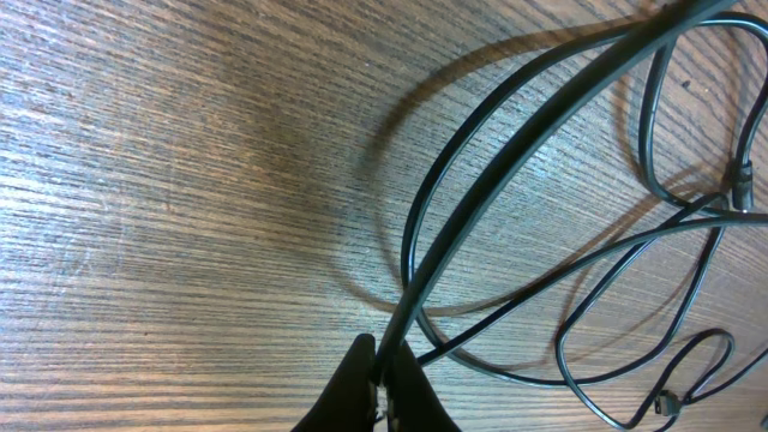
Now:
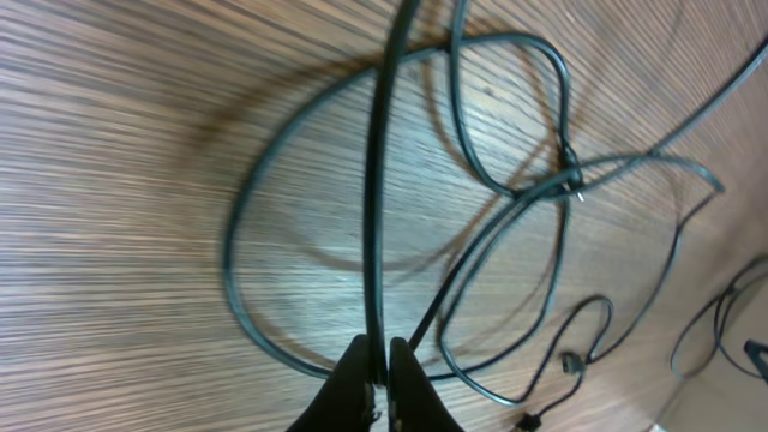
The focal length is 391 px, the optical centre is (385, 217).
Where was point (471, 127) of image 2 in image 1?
[655, 122]
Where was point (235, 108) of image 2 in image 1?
[452, 71]
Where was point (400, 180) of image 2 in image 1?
[572, 168]
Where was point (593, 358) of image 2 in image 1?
[694, 397]
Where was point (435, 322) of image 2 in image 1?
[556, 323]
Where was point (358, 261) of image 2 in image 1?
[510, 245]
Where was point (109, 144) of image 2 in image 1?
[343, 91]
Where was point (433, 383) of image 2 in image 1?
[535, 386]
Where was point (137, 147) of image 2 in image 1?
[363, 97]
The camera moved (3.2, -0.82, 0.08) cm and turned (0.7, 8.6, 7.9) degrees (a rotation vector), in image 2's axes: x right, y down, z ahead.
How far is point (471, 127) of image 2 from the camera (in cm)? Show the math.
Match in image 1: (655, 122)
Lens distortion: small
Corrected for the turn = (655, 122) rotated by (-0.7, -8.6, -7.9) degrees = (562, 105)
Parallax in x = 562 - 471 = 91 px
Pixels from centre = 562 - 385 = 177 px
Depth = (focal length * move right - pixels from centre * move ahead) / parallax = (391 * 3.2 - 177 * 0.08) / 91 = (1251.2 - 14.16) / 91 = 1237.04 / 91 = 13.6 cm
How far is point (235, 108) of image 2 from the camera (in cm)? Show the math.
Match in image 1: (452, 71)
Lens distortion: small
Corrected for the turn = (452, 71) rotated by (-0.7, -8.6, -7.9) degrees = (373, 74)
Parallax in x = 373 - 235 = 138 px
Pixels from centre = 373 - 385 = -12 px
Depth = (focal length * move right - pixels from centre * move ahead) / parallax = (391 * 3.2 - (-12) * 0.08) / 138 = (1251.2 - (-0.96)) / 138 = 1252.16 / 138 = 9.1 cm
